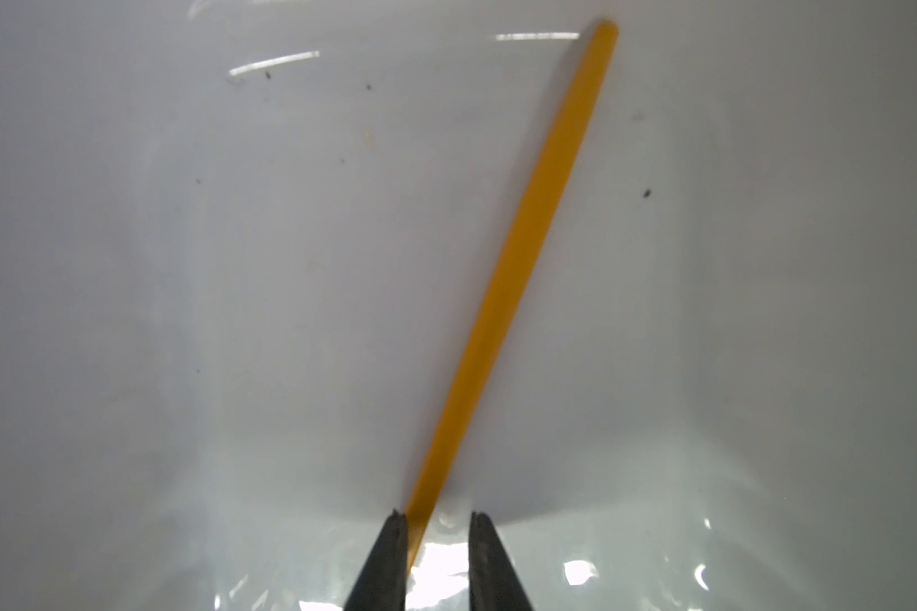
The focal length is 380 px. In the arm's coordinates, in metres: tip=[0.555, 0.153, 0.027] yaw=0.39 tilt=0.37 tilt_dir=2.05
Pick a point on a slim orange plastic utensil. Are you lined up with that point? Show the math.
Slim orange plastic utensil: pixel (551, 172)
Going straight down, the gripper lands at: (433, 521)
Error right in the image ~ 0.026 m
Error up in the image ~ 0.082 m
Image right, in the arm's axes = (cos(yaw), sin(yaw)) = (cos(0.39), sin(0.39)) = (0.925, 0.380)
Image up, in the arm's axes = (-sin(yaw), cos(yaw)) = (-0.380, 0.925)
Move = error right * image right + error up * image up = 0.026 * (0.925, 0.380) + 0.082 * (-0.380, 0.925) = (-0.007, 0.086) m
New position = tip + move = (0.555, 0.153) + (-0.007, 0.086) = (0.548, 0.239) m
Distance to move = sqrt((-0.007)**2 + 0.086**2) = 0.086 m
Lined up (within 0.02 m)? 0.086 >= 0.02, so no
